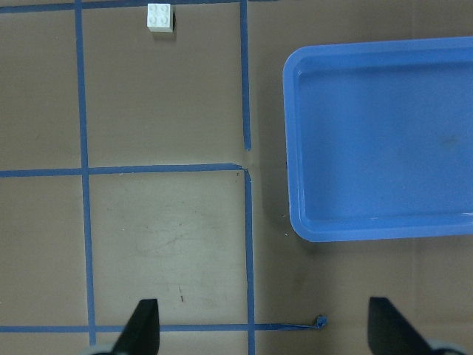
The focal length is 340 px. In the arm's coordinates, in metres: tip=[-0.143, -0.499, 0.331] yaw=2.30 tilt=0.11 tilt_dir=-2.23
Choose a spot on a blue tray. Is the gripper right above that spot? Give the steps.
Blue tray: pixel (380, 111)
Where the gripper would land: (253, 216)
Error right in the picture ≈ 0.183 m
Error up in the picture ≈ 0.148 m
Picture right, in the arm's axes = (cos(yaw), sin(yaw)) = (cos(2.30), sin(2.30)) = (-0.666, 0.746)
Picture up, in the arm's axes = (-sin(yaw), cos(yaw)) = (-0.746, -0.666)
Move = error right × picture right + error up × picture up = 0.183 × (-0.666, 0.746) + 0.148 × (-0.746, -0.666) = (-0.232, 0.038) m
Goal = tip + move = (-0.143, -0.499) + (-0.232, 0.038) = (-0.375, -0.461) m
Distance to move = √((-0.232)² + 0.038²) = 0.235 m
Lined up (within 0.02 m)? 0.235 ≥ 0.02, so no
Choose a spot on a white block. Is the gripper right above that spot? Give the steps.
White block: pixel (160, 14)
Where the gripper would land: (253, 216)
Error right in the picture ≈ -0.126 m
Error up in the picture ≈ 0.285 m
Picture right, in the arm's axes = (cos(yaw), sin(yaw)) = (cos(2.30), sin(2.30)) = (-0.666, 0.746)
Picture up, in the arm's axes = (-sin(yaw), cos(yaw)) = (-0.746, -0.666)
Move = error right × picture right + error up × picture up = -0.126 × (-0.666, 0.746) + 0.285 × (-0.746, -0.666) = (-0.129, -0.284) m
Goal = tip + move = (-0.143, -0.499) + (-0.129, -0.284) = (-0.272, -0.783) m
Distance to move = √((-0.129)² + (-0.284)²) = 0.312 m
Lined up (within 0.02 m)? 0.312 ≥ 0.02, so no
